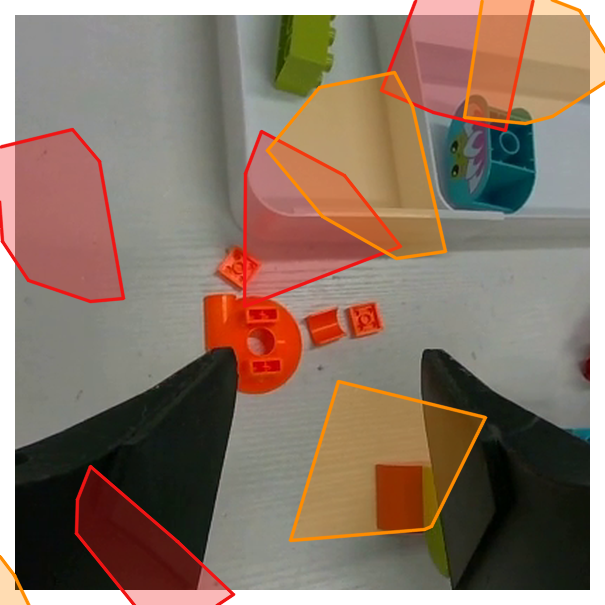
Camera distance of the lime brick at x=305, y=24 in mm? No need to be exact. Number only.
274
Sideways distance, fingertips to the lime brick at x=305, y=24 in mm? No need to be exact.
left by 19
